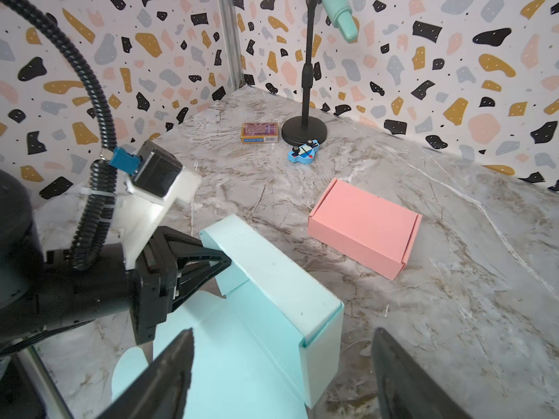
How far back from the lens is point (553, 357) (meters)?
Its depth is about 0.286 m.
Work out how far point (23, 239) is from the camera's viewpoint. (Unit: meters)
Its depth is about 0.129 m.
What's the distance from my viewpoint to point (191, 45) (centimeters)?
Depth: 64.8 cm.
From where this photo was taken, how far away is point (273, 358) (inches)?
About 11.4 in.
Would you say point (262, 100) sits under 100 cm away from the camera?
yep
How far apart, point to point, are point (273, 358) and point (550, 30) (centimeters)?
approx 63.0 cm
